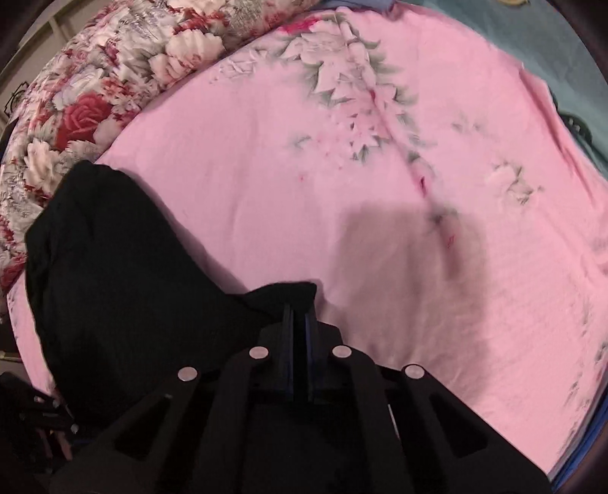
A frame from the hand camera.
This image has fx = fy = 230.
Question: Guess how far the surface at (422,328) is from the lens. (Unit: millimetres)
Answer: 118 millimetres

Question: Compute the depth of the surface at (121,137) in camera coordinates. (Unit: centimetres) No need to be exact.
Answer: 20 centimetres

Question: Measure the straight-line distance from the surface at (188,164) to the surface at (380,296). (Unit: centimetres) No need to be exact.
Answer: 17 centimetres

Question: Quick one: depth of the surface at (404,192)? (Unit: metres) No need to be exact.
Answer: 0.14 metres

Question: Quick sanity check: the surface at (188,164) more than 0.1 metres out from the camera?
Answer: yes

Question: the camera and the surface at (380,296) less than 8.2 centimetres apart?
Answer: no

